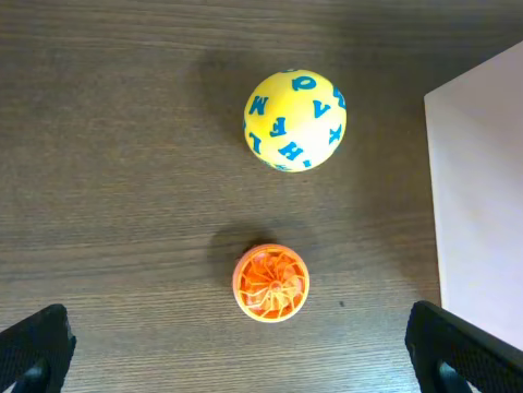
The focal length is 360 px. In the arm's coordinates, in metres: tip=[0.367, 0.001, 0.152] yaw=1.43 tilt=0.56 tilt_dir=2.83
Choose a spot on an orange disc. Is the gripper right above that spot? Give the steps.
Orange disc: at (269, 277)
Spot straight below the gripper: (217, 264)
Offset right in the picture ≈ 0.033 m
Offset up in the picture ≈ -0.005 m
Picture right, in the arm's axes = (cos(yaw), sin(yaw)) = (cos(1.43), sin(1.43)) = (0.140, 0.990)
Picture up, in the arm's axes = (-sin(yaw), cos(yaw)) = (-0.990, 0.140)
Move = offset right × picture right + offset up × picture up = 0.033 × (0.140, 0.990) + (-0.005) × (-0.990, 0.140) = (0.010, 0.032) m
Goal = tip + move = (0.367, 0.001) + (0.010, 0.032) = (0.377, 0.033) m
Distance to move = √(0.010² + 0.032²) = 0.034 m
Lined up (within 0.02 m)? 0.034 ≥ 0.02, so no
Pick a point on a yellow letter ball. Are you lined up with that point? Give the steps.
Yellow letter ball: at (296, 104)
Spot straight below the gripper: (217, 264)
Offset right in the picture ≈ 0.042 m
Offset up in the picture ≈ 0.098 m
Picture right, in the arm's axes = (cos(yaw), sin(yaw)) = (cos(1.43), sin(1.43)) = (0.140, 0.990)
Picture up, in the arm's axes = (-sin(yaw), cos(yaw)) = (-0.990, 0.140)
Move = offset right × picture right + offset up × picture up = 0.042 × (0.140, 0.990) + 0.098 × (-0.990, 0.140) = (-0.091, 0.055) m
Goal = tip + move = (0.367, 0.001) + (-0.091, 0.055) = (0.276, 0.056) m
Distance to move = √((-0.091)² + 0.055²) = 0.106 m
Lined up (within 0.02 m)? 0.106 ≥ 0.02, so no
